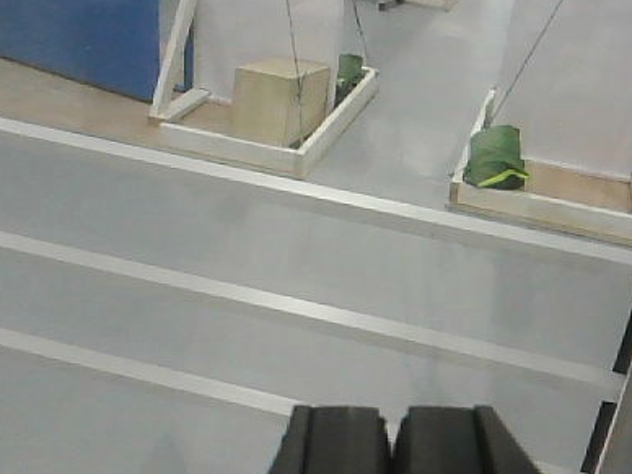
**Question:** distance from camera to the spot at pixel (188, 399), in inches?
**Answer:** 17.8in

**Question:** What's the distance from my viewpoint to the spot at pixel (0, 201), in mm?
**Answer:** 433mm

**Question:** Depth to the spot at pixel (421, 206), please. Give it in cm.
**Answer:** 37.3cm

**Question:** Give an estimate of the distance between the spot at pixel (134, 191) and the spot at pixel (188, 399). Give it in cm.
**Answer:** 12.3cm

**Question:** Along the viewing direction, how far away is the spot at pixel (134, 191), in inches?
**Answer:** 15.9in

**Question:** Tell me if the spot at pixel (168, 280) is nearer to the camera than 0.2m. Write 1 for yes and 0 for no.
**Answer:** 0

